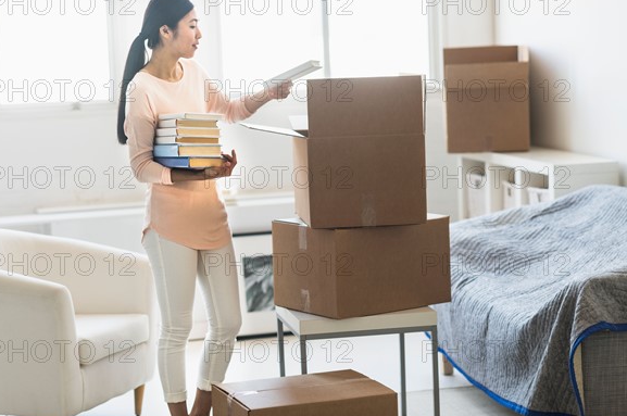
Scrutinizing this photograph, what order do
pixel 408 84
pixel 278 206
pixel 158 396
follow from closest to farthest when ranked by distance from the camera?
pixel 408 84 → pixel 158 396 → pixel 278 206

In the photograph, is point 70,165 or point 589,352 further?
point 70,165

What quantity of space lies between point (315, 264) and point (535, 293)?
1.16 meters

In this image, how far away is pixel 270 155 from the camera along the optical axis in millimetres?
8638

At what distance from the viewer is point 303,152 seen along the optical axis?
182 inches

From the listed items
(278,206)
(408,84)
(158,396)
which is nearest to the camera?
(408,84)

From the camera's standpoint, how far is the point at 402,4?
888 cm

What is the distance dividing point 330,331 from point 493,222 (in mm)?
2433

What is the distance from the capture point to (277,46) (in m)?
8.70

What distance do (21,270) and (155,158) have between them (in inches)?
60.4

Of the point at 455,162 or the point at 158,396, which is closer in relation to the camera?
the point at 158,396

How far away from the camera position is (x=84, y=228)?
7824 millimetres

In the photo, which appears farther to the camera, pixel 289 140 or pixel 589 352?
pixel 289 140

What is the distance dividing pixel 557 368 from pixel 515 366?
310mm

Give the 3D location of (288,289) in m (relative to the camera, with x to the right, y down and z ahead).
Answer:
(-0.08, 0.25, 4.96)

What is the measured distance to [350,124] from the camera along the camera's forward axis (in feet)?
14.7

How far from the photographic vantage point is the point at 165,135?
16.0 ft

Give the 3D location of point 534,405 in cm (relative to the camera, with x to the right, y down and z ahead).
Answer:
(69, 62, 512)

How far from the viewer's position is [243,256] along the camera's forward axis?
26.2ft

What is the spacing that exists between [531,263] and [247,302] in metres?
2.14

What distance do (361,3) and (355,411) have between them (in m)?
4.86

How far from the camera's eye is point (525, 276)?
238 inches

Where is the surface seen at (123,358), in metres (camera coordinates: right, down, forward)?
(-0.68, 0.54, 5.89)
